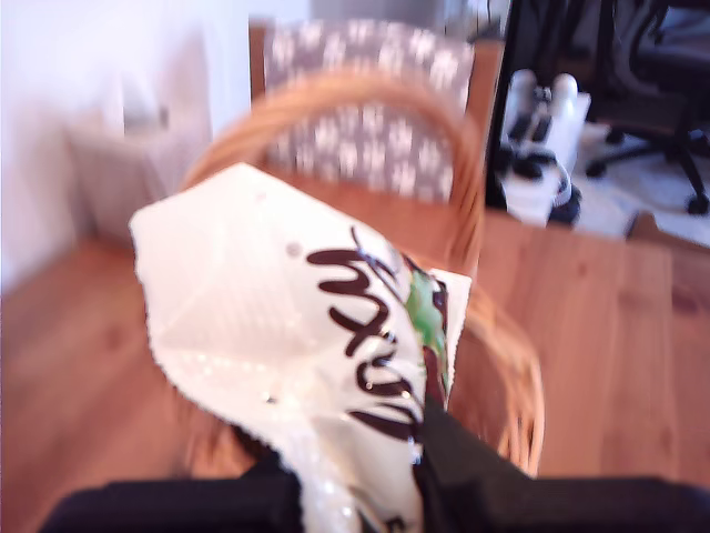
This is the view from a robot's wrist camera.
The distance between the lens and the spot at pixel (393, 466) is 81 millimeters.
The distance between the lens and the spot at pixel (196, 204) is 100 millimeters.
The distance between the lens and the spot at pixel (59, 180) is 541 millimeters.
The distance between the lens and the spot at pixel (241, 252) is 93 millimeters.
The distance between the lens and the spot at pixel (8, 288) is 507 millimeters.
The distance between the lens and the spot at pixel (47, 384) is 409 millimeters.
